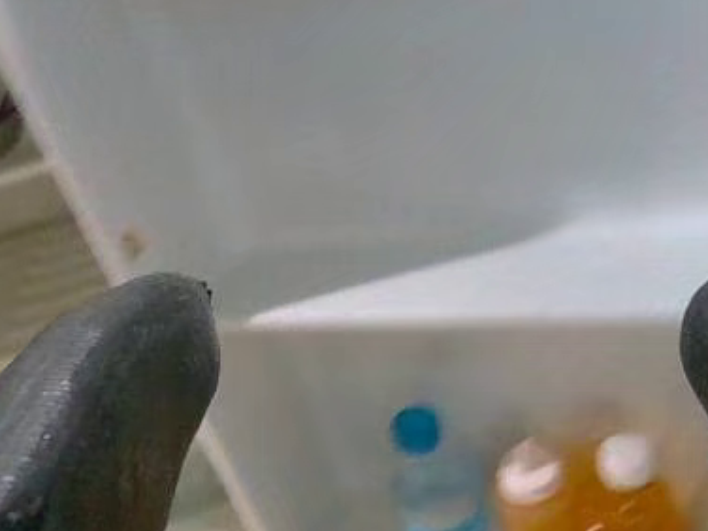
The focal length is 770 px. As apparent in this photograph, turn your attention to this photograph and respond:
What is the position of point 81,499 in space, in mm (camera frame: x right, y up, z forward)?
(-23, -20, 67)

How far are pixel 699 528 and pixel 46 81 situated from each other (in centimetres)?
45.4

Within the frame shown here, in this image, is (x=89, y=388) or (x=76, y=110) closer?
(x=89, y=388)

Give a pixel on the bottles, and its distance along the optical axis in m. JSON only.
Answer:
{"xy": [528, 505], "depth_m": 0.488}

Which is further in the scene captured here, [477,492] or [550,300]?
[477,492]

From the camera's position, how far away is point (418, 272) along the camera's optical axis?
41.4 centimetres

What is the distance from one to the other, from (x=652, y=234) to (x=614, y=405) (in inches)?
4.92

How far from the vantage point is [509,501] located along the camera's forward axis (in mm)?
496

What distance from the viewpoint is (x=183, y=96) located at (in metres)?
0.40

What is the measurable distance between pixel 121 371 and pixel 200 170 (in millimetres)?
361

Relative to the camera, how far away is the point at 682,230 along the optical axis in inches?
14.69

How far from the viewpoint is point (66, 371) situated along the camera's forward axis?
7.1cm

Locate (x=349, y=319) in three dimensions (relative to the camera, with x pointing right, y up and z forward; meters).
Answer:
(-0.002, -0.028, 0.404)

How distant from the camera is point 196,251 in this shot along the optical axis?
0.43m

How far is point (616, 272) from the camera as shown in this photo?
1.214ft

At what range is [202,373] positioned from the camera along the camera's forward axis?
0.10m

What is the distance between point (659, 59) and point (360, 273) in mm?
188

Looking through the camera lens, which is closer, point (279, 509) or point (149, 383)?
point (149, 383)
